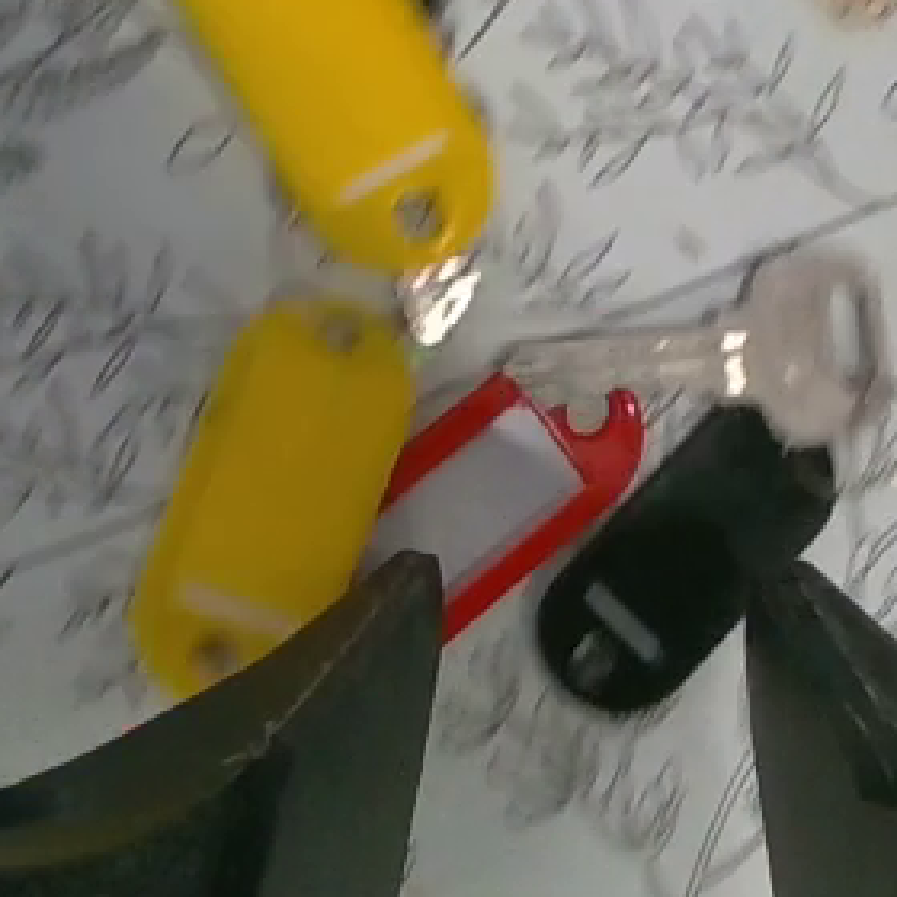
1. For someone facing the lens head-on, which arm, left or right, could reach the black tag at (725, 514) without crossing their body?
left
2. When passing the silver key at (796, 353) over to the yellow plastic tag at (305, 418), does the object travel leftward in the photo?
yes
3. Someone directly behind the camera, looking where it looks, wants to face the yellow plastic tag at (305, 418). Should they turn right or left?
left
4. If a horizontal line sweeps down the photo from its top edge, which would it touch first, the black tag at (725, 514) or the silver key at (796, 353)?
the silver key
